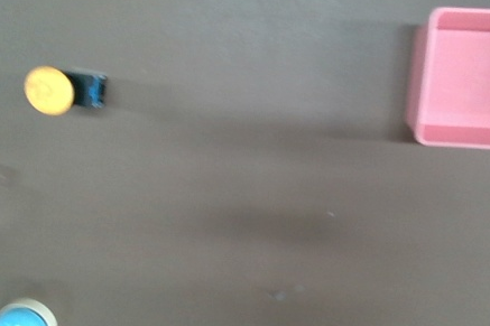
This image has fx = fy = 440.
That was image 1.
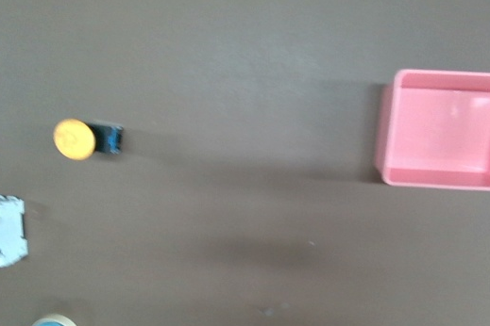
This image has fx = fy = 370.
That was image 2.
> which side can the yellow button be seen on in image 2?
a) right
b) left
b) left
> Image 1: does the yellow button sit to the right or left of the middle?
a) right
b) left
b) left
